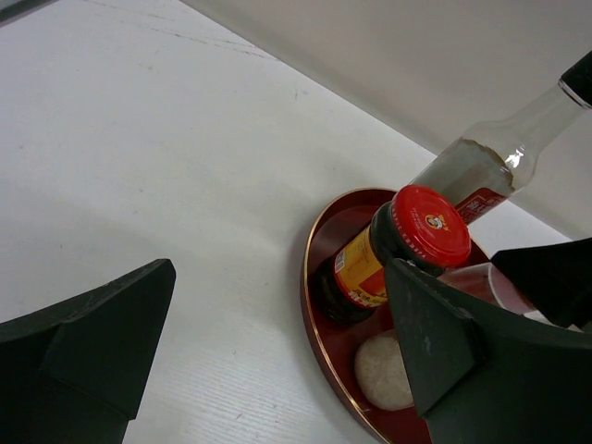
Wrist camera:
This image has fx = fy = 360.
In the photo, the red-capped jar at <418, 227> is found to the right of the gripper.
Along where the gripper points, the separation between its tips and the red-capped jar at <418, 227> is 7.2 centimeters.
